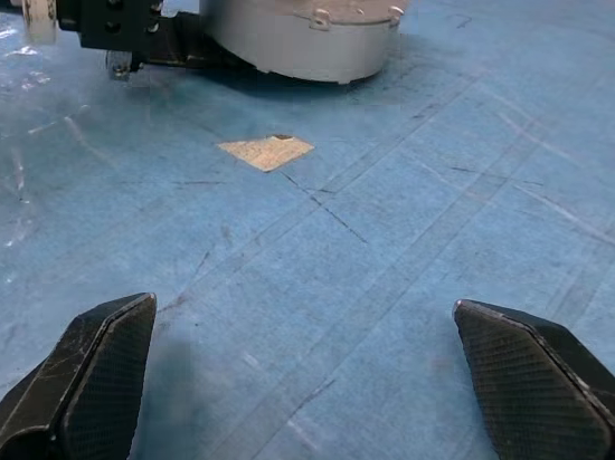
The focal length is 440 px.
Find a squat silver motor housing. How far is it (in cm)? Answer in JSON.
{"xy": [318, 39], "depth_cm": 16.8}
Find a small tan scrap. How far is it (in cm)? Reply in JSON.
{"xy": [271, 153], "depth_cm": 16.8}
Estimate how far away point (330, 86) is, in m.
0.199
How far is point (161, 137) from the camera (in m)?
0.178
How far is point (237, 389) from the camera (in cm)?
10.5
